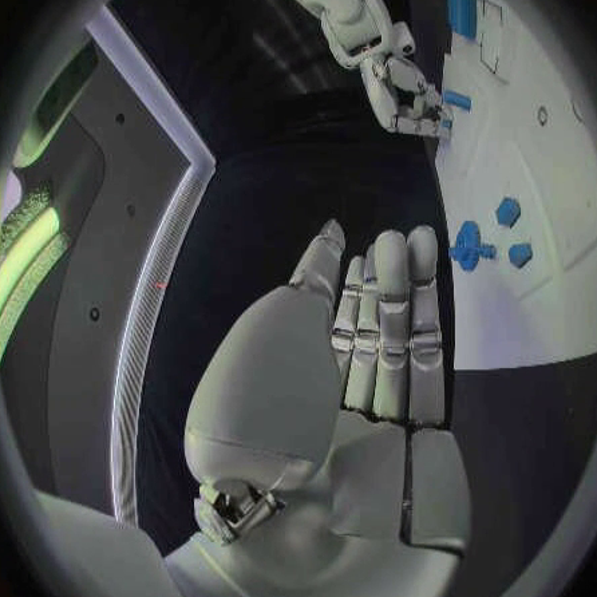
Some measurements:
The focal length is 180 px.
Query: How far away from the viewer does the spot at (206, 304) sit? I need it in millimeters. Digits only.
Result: 1035
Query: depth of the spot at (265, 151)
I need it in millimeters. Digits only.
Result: 1207
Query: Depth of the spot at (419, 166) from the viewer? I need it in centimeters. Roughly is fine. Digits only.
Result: 68
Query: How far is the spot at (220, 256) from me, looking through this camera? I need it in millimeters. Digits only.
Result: 1092
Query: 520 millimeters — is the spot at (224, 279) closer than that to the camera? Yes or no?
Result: no
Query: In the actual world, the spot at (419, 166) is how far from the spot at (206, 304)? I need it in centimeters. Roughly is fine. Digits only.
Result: 132
